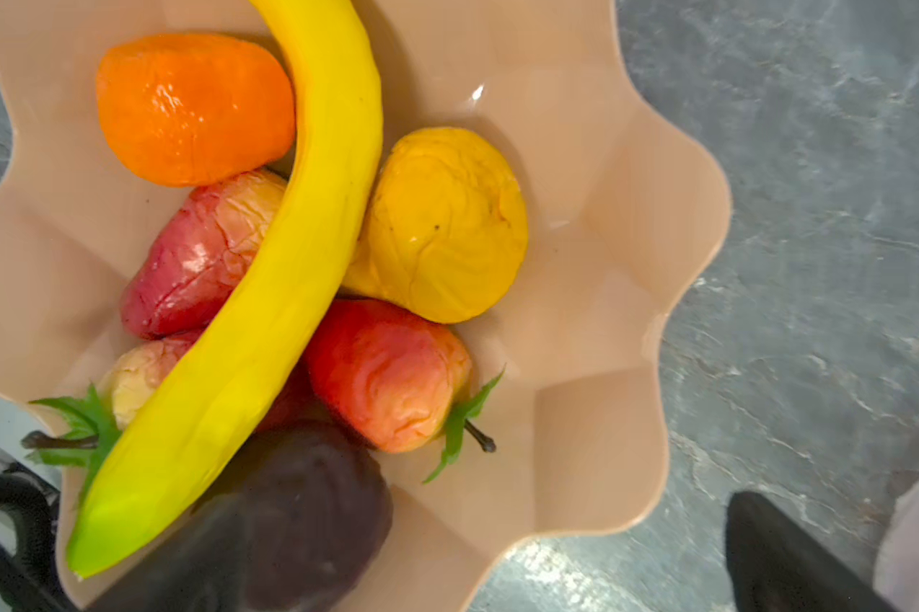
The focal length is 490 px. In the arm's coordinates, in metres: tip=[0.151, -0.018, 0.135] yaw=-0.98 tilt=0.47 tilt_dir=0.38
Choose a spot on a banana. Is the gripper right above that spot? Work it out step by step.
Banana: at (298, 182)
Spot straight below the gripper: (446, 409)
Offset right in the picture ≈ -0.046 m
Offset up in the picture ≈ 0.069 m
Picture right, in the arm's axes = (cos(yaw), sin(yaw)) = (cos(-0.98), sin(-0.98)) = (0.557, -0.830)
Picture up, in the arm's axes = (-sin(yaw), cos(yaw)) = (0.830, 0.557)
Move = offset right · picture right + offset up · picture up = -0.046 · (0.557, -0.830) + 0.069 · (0.830, 0.557) = (0.032, 0.077) m
New position = tip + move = (0.151, -0.018) + (0.032, 0.077) = (0.183, 0.059) m
Length of the move = √(0.032² + 0.077²) = 0.083 m
Lined up (within 0.02 m)? 0.083 ≥ 0.02, so no
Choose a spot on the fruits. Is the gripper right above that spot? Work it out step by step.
Fruits: at (387, 377)
Spot straight below the gripper: (446, 409)
Offset right in the picture ≈ -0.020 m
Offset up in the picture ≈ 0.010 m
Picture right, in the arm's axes = (cos(yaw), sin(yaw)) = (cos(-0.98), sin(-0.98)) = (0.557, -0.830)
Picture up, in the arm's axes = (-sin(yaw), cos(yaw)) = (0.830, 0.557)
Move = offset right · picture right + offset up · picture up = -0.020 · (0.557, -0.830) + 0.010 · (0.830, 0.557) = (-0.003, 0.022) m
New position = tip + move = (0.151, -0.018) + (-0.003, 0.022) = (0.148, 0.004) m
Length of the move = √((-0.003)² + 0.022²) = 0.022 m
Lined up (within 0.02 m)? 0.022 ≥ 0.02, so no
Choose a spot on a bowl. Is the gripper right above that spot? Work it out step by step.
Bowl: at (598, 272)
Spot straight below the gripper: (446, 409)
Offset right in the picture ≈ 0.063 m
Offset up in the picture ≈ 0.041 m
Picture right, in the arm's axes = (cos(yaw), sin(yaw)) = (cos(-0.98), sin(-0.98)) = (0.557, -0.830)
Picture up, in the arm's axes = (-sin(yaw), cos(yaw)) = (0.830, 0.557)
Move = offset right · picture right + offset up · picture up = 0.063 · (0.557, -0.830) + 0.041 · (0.830, 0.557) = (0.069, -0.029) m
New position = tip + move = (0.151, -0.018) + (0.069, -0.029) = (0.220, -0.047) m
Length of the move = √(0.069² + (-0.029)²) = 0.075 m
Lined up (within 0.02 m)? 0.075 ≥ 0.02, so no
